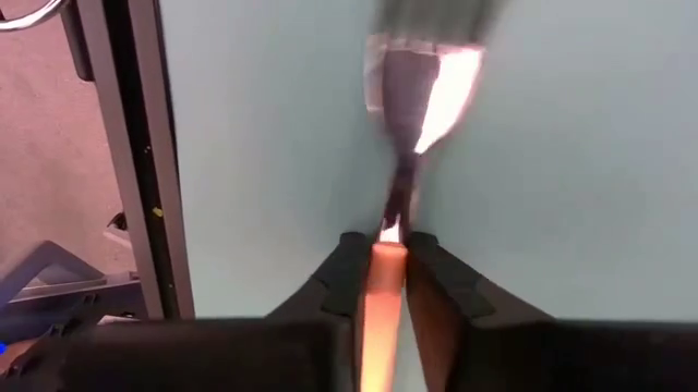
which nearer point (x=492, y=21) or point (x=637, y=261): Point (x=492, y=21).
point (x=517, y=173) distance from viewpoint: 86 millimetres.
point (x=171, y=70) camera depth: 81 millimetres.
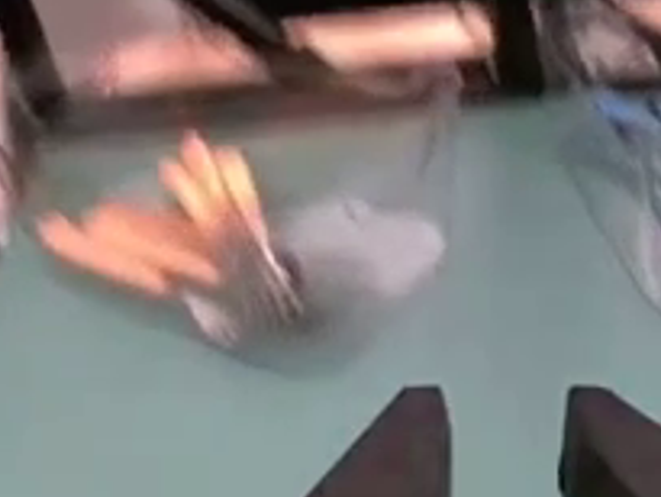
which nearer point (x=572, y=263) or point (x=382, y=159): Point (x=572, y=263).
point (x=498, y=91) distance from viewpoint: 757 millimetres.
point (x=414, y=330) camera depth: 556 millimetres.
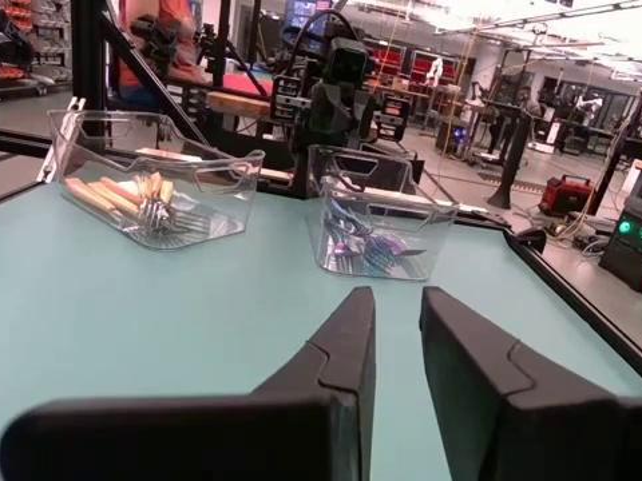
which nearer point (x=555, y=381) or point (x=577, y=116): Point (x=555, y=381).
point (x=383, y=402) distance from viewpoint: 335 millimetres.
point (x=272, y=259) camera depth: 531 millimetres.
